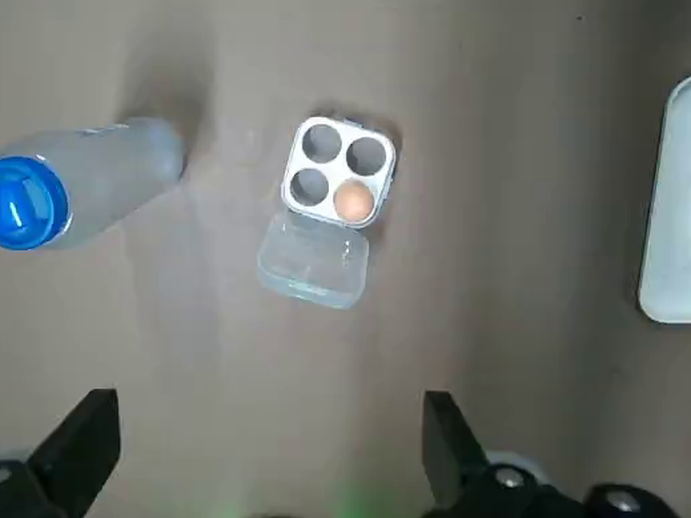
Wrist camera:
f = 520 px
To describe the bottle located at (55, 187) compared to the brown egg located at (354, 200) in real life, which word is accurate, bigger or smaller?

Bigger

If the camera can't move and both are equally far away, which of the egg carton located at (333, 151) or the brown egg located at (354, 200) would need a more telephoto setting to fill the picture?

The brown egg

